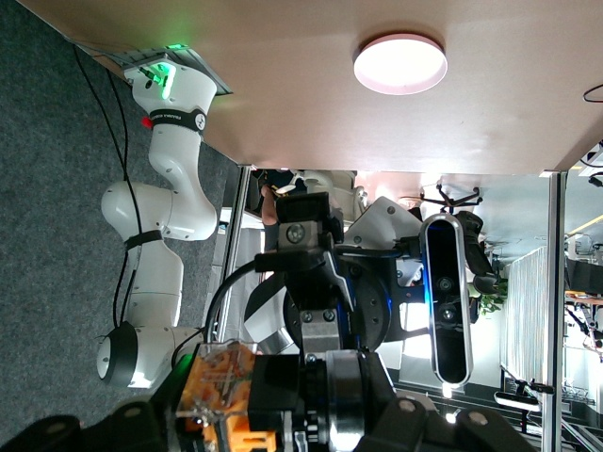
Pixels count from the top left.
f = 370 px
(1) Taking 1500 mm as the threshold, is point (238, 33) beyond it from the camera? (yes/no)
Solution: No.
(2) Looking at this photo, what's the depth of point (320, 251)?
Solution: ~202 mm.
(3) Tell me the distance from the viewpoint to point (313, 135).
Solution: ~1185 mm.
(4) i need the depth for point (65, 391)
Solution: ~941 mm.
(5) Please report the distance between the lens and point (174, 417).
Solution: ~123 mm.
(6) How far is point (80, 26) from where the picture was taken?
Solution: ~756 mm.
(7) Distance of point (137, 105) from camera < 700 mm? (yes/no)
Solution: No.
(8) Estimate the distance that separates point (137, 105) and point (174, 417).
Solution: ~1141 mm.
